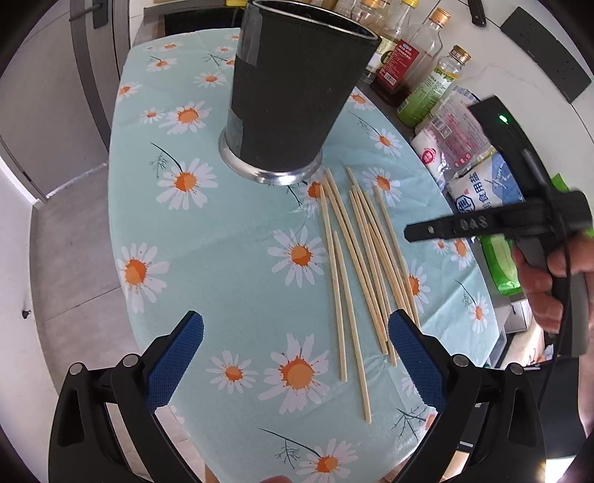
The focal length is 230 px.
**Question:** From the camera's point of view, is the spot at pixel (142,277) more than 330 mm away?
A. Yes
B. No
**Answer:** B

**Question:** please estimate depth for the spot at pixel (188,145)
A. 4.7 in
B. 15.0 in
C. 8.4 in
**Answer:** C

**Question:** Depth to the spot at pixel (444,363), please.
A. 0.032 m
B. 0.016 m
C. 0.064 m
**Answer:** C

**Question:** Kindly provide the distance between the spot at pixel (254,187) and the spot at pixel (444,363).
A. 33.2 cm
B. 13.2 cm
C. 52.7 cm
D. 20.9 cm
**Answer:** D

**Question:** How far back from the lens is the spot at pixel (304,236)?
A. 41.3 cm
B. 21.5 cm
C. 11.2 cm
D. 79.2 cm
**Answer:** B

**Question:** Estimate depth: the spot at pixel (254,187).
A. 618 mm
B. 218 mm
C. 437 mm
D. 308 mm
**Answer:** B

